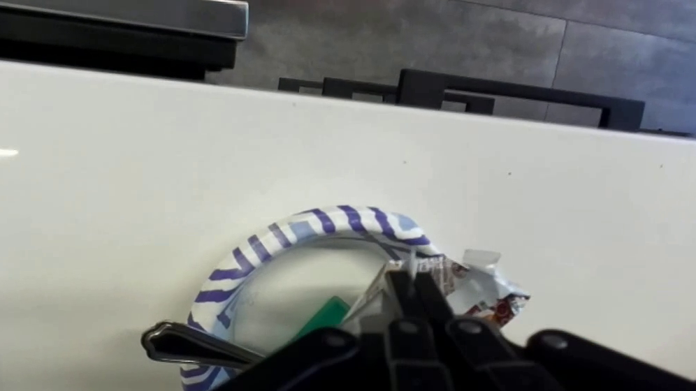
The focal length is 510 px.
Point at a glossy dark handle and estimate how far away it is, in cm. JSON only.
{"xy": [191, 345], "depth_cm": 21.7}
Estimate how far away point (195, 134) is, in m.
0.241
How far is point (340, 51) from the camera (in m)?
1.116
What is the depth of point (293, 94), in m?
0.248
